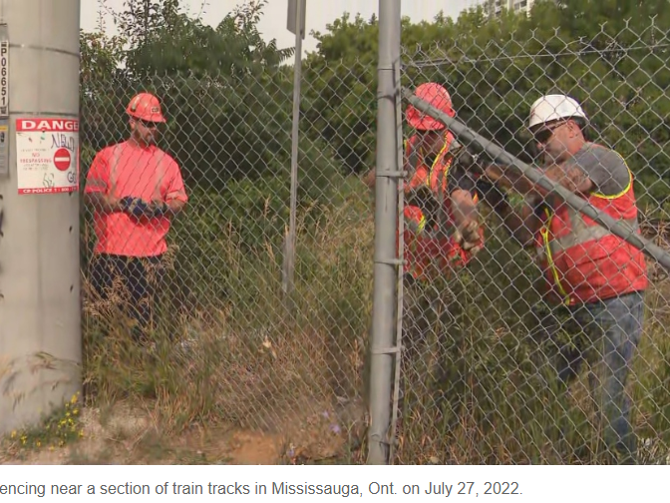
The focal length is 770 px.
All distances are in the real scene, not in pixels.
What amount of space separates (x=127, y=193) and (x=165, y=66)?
157cm

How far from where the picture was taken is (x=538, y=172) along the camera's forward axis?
2.91 meters

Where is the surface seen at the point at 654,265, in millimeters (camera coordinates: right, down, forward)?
(1505, 68, 3650)

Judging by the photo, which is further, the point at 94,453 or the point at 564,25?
the point at 564,25

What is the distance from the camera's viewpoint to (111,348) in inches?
175

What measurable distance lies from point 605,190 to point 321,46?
22.0m

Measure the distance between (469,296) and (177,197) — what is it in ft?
7.01

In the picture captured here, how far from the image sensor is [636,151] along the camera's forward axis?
3.11 m

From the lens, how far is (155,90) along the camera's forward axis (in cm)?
473

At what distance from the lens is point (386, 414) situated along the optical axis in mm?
3288

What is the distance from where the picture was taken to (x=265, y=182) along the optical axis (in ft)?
18.3

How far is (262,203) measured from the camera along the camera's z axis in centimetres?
558

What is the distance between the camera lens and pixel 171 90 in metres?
5.27

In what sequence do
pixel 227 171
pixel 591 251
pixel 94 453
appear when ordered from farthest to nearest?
pixel 227 171 > pixel 94 453 > pixel 591 251

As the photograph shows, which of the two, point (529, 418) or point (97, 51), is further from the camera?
point (97, 51)

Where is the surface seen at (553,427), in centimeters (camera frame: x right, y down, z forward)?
(91, 73, 322)

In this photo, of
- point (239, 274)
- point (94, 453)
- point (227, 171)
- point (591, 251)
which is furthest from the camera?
point (227, 171)

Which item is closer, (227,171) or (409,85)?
(409,85)

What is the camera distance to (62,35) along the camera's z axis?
3928 millimetres

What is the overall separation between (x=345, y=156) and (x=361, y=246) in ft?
1.67

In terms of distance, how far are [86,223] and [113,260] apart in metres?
0.29

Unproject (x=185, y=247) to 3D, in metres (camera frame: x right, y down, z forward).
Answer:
(-0.94, -0.03, 4.82)

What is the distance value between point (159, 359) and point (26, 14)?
194 cm
